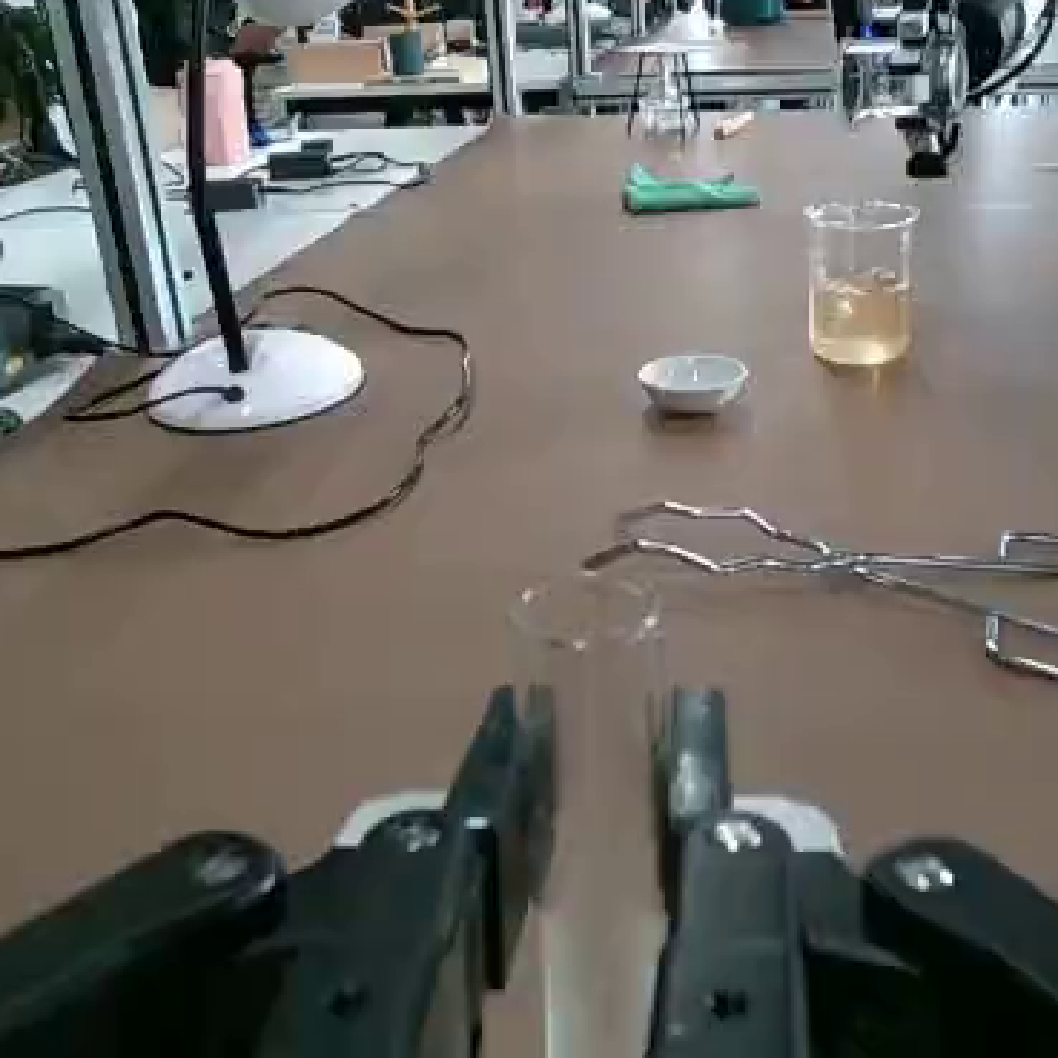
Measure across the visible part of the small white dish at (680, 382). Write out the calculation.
True size ≈ 6.4 cm
Edges: (640, 384), (746, 384)
Size in pixels = 746 - 640 = 106 px
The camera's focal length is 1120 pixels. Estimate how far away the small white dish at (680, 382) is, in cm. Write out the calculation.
Depth = focal length · true size / size in pixels = 1120 · 6.4 / 106 = 67.6 cm
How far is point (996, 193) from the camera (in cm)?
124.1
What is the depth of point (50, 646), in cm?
47.5
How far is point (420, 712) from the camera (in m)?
0.424
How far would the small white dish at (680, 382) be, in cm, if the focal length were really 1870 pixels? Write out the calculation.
Depth = focal length · true size / size in pixels = 1870 · 6.4 / 106 = 112.9 cm
